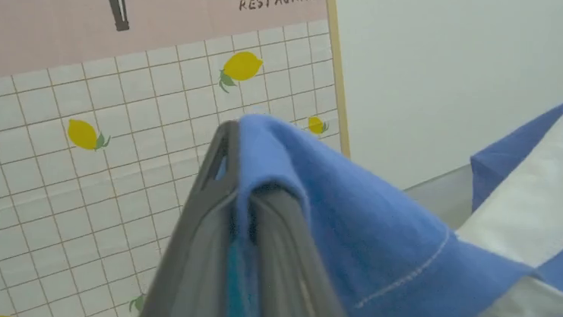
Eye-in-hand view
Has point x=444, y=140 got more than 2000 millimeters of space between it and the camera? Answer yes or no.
No
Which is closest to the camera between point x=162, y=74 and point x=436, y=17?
Point x=162, y=74
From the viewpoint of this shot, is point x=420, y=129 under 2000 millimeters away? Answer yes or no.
Yes
